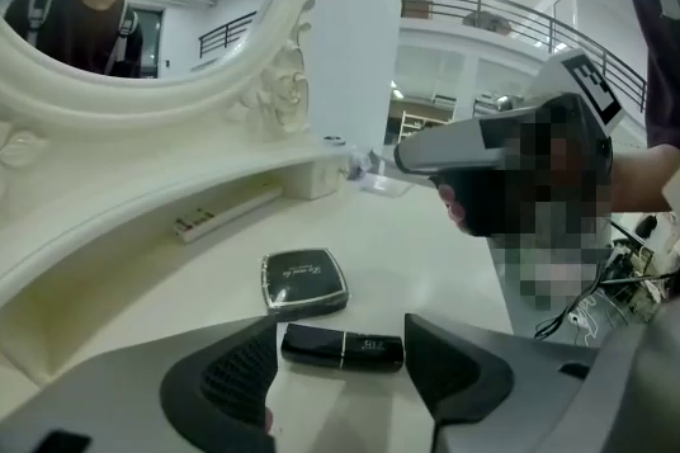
Where in the image do you see a black lipstick tube, and how far from the camera (in inches)?
(346, 348), 4 in
Is the breadth of the square black compact smaller than 1 in? True or false?
false
